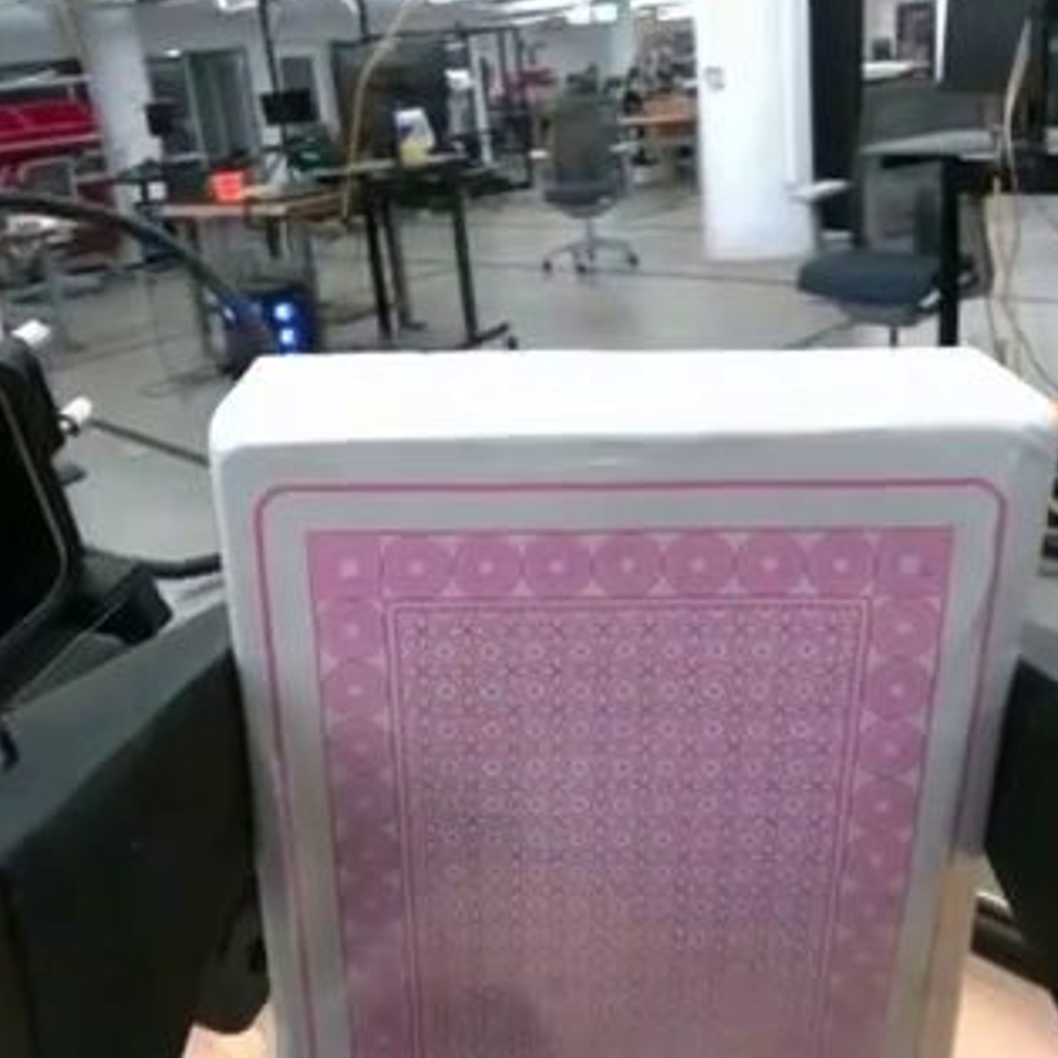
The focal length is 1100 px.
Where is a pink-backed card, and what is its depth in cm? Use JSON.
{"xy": [625, 672], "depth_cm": 9.1}
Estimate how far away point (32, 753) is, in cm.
7.1
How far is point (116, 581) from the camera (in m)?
0.179
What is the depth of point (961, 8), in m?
3.278
